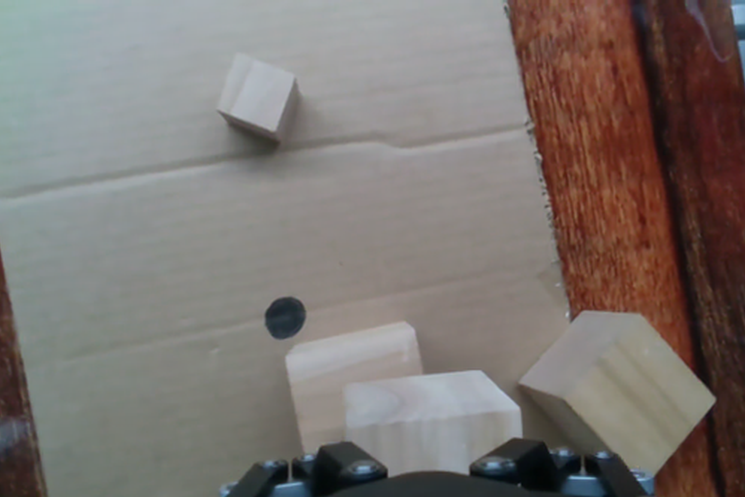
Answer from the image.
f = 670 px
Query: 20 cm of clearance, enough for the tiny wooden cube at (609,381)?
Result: Yes.
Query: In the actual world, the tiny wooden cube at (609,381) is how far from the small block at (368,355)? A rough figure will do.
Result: Somewhere around 12 cm.
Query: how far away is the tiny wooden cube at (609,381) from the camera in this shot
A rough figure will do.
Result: It's about 32 cm away.
